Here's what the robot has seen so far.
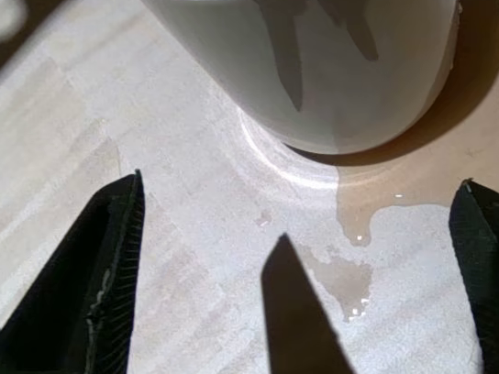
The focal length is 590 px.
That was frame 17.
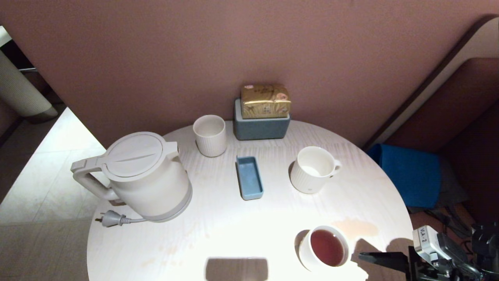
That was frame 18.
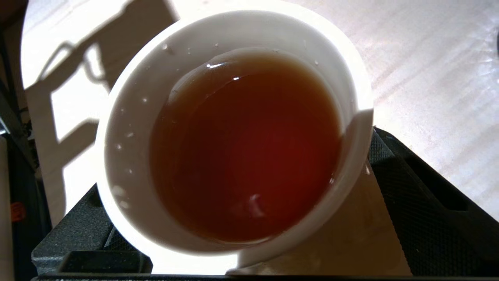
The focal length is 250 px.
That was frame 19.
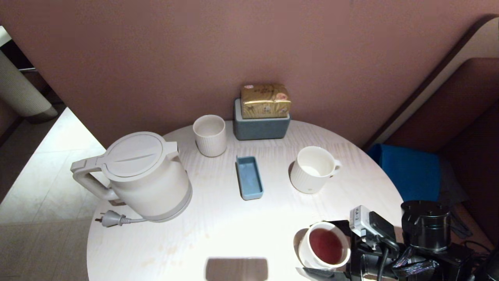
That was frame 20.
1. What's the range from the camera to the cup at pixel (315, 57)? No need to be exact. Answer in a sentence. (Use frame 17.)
From where the picture was taken, the cup at pixel (315, 57) is about 5 in away.
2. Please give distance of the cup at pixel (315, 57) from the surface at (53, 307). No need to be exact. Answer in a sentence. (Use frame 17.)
As the crow flies, the cup at pixel (315, 57) to the surface at (53, 307) is 3 in.
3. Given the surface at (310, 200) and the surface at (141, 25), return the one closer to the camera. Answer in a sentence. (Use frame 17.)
Of the surface at (310, 200) and the surface at (141, 25), the shallower in depth is the surface at (310, 200).
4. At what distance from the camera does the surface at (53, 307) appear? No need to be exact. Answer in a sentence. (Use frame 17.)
Relative to the camera, the surface at (53, 307) sits at a depth of 3 in.
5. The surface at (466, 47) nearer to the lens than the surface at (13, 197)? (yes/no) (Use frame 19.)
yes
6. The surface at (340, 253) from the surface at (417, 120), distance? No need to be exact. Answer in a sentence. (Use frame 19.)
The direct distance between the surface at (340, 253) and the surface at (417, 120) works out to 3 in.
